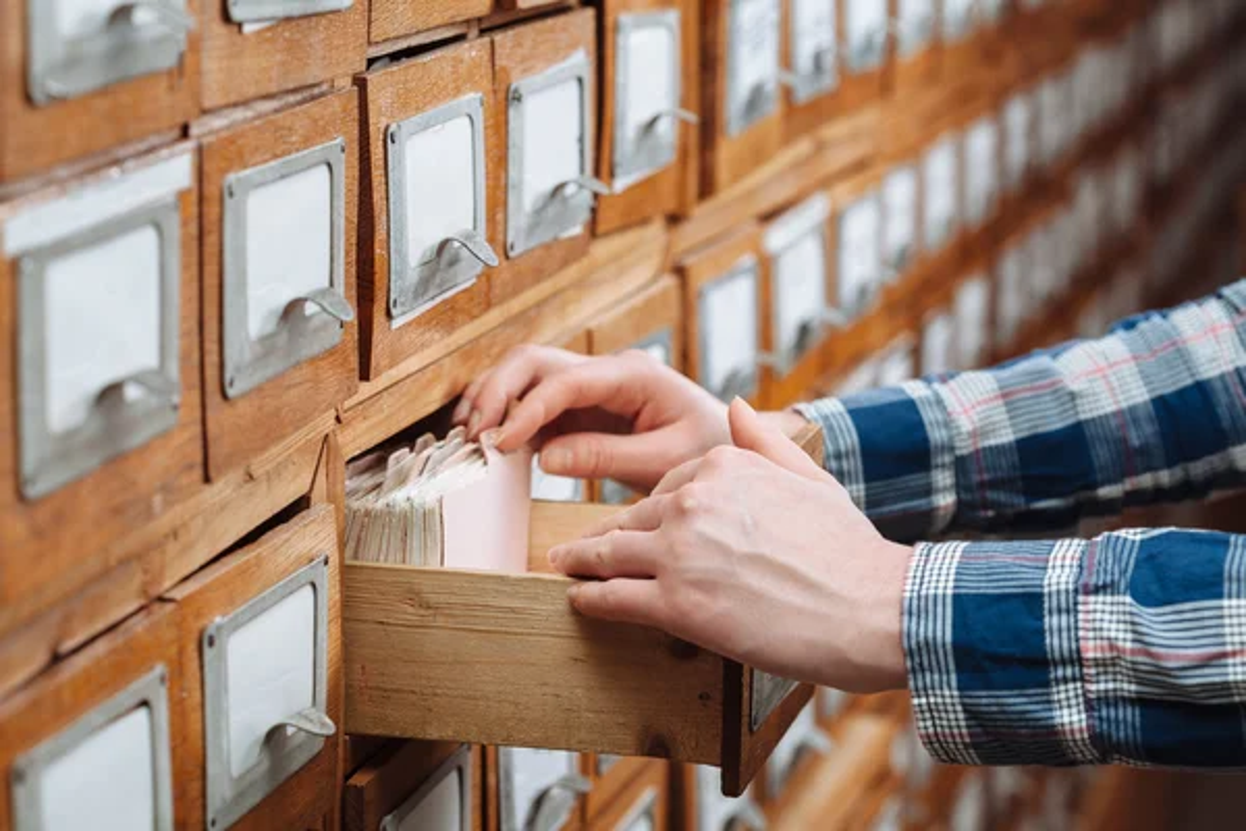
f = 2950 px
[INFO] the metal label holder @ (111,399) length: 11 centimetres
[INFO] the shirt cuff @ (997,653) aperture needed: 9 centimetres
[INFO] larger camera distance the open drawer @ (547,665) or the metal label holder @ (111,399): The open drawer
